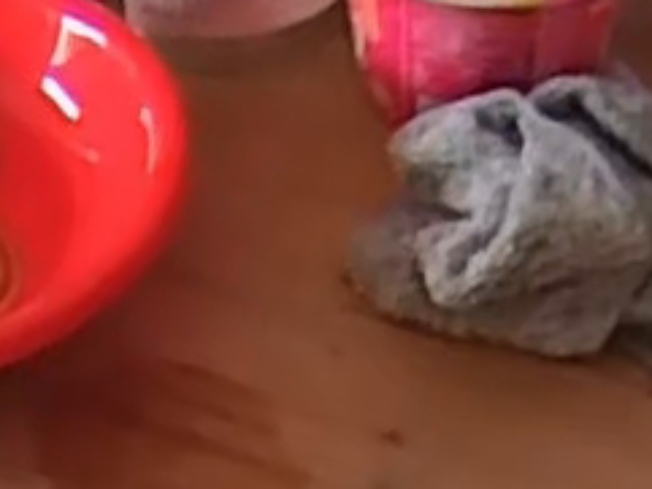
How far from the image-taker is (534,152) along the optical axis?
0.557m

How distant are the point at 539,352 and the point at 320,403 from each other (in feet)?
0.210

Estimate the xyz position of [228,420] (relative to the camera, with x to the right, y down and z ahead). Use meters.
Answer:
(-0.028, 0.050, 0.545)

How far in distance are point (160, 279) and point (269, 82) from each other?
0.337 feet

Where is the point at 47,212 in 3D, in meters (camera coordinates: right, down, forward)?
(-0.084, -0.010, 0.571)

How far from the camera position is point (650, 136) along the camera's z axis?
1.872ft

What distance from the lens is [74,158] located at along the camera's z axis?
576mm

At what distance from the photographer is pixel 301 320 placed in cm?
57.8

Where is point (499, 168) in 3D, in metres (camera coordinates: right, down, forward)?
(0.049, -0.022, 0.562)

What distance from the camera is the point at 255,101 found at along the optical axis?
64.3 cm

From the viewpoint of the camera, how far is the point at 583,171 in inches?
21.58

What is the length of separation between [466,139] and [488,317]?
5.5cm

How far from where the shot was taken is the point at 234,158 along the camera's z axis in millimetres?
624

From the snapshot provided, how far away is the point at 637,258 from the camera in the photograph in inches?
21.38

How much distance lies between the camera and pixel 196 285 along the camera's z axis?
0.575 metres

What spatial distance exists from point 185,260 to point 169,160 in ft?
0.155
